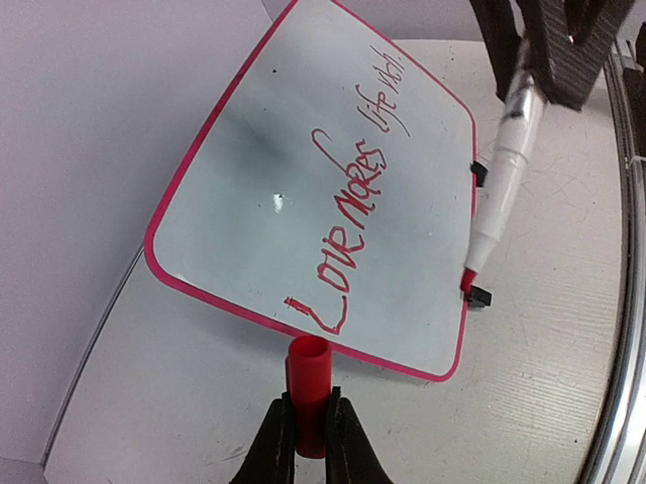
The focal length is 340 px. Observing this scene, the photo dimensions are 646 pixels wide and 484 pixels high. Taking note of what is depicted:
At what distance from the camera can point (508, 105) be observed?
0.237 feet

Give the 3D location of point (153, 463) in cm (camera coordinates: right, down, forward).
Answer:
(-22.1, 31.4, 36.6)

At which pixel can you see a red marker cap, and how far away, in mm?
(310, 376), 81 mm

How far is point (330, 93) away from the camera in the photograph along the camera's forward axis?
0.286m

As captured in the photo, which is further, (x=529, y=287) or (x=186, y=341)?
(x=186, y=341)

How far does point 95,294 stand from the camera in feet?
1.797

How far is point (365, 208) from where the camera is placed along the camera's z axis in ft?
0.895

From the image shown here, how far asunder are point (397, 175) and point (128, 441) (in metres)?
0.513

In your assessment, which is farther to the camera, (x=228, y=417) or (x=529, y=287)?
(x=228, y=417)

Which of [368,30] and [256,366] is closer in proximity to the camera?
[368,30]

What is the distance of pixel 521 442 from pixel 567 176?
1.042ft

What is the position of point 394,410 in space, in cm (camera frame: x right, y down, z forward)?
(8.1, 17.7, 31.0)

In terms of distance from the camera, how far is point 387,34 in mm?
646

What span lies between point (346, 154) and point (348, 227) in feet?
0.206

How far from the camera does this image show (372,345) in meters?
0.244

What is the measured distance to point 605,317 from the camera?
263mm

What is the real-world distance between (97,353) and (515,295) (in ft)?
2.115

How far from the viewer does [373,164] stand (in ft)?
0.952

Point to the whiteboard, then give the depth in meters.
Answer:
(253, 193), 0.225 meters
